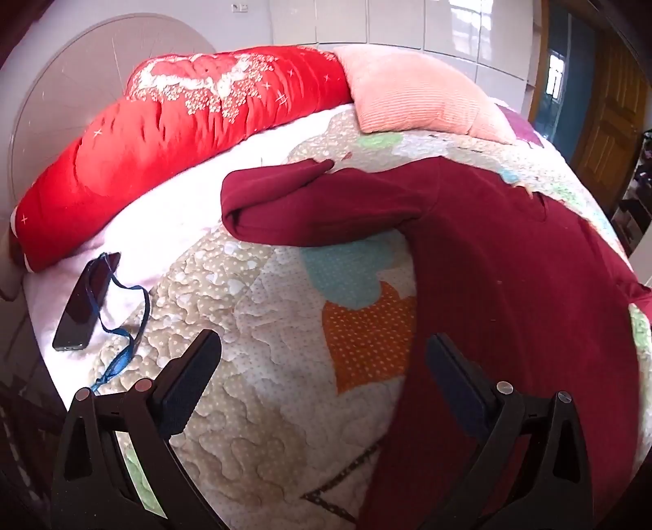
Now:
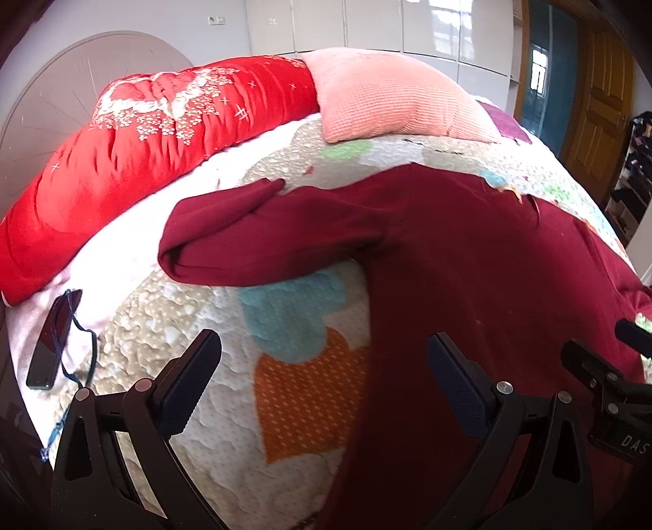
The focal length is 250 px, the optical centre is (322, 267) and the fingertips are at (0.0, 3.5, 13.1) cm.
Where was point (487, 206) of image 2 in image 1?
[503, 198]
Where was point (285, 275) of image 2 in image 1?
[339, 239]
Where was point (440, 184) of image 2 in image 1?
[463, 176]
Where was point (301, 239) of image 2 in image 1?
[350, 211]
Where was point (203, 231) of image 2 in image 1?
[260, 198]
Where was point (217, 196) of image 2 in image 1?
[271, 170]
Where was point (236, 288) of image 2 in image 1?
[296, 248]
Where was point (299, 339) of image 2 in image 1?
[358, 290]
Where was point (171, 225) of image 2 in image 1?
[229, 191]
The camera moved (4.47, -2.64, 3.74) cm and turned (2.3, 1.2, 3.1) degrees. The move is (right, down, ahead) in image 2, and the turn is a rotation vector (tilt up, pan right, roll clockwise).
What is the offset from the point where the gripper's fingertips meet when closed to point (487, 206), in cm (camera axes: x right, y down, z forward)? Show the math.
Match in image 1: (503, 198)
Lens distortion: too large to triangulate
Depth ≈ 25.4 cm
Right of the camera ≈ 20.3 cm
Down from the camera ≈ -7.6 cm
Offset = (right, down, depth) - fingertips = (20.3, -7.6, 25.4) - (0.0, 3.5, 13.1) = (20.3, -11.1, 12.3) cm
Between the fingers? no
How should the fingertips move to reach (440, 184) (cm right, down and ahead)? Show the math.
Match in image 1: (463, 176)
Lens distortion: too large to triangulate
Depth ≈ 27.6 cm
Right of the camera ≈ 14.8 cm
Down from the camera ≈ -10.4 cm
Offset = (right, down, depth) - fingertips = (14.8, -10.4, 27.6) - (0.0, 3.5, 13.1) = (14.8, -13.9, 14.5) cm
Between the fingers? no
